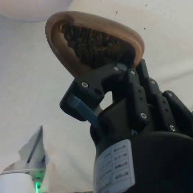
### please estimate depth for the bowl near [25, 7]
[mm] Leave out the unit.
313

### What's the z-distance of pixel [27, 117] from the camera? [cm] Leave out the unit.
52.3

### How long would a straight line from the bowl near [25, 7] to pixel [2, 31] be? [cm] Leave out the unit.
7.2

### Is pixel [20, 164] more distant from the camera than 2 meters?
no

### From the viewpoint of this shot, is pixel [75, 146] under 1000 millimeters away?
yes

